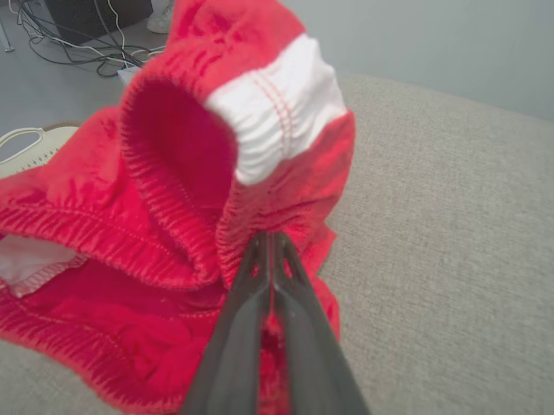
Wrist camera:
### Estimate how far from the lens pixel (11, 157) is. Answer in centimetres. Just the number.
55.4

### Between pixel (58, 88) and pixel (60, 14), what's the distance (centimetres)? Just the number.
40.8

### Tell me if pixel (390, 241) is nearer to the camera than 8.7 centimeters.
nope

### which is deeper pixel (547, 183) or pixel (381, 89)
pixel (381, 89)

